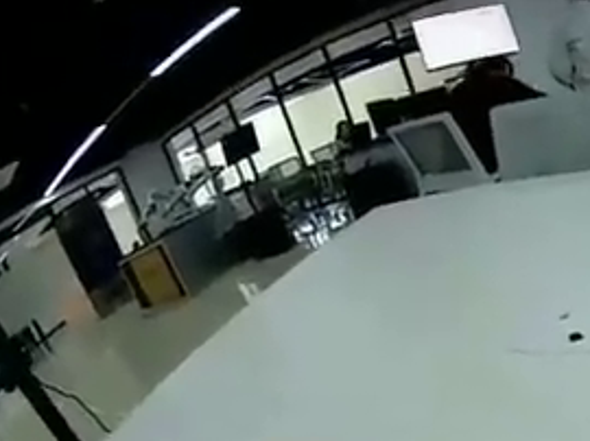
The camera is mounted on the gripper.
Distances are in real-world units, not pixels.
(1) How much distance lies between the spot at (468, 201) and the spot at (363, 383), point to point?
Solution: 0.54 metres
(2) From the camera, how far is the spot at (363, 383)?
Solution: 0.35 metres
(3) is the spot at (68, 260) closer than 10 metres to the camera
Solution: yes
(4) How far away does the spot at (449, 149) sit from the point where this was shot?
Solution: 1.75 metres
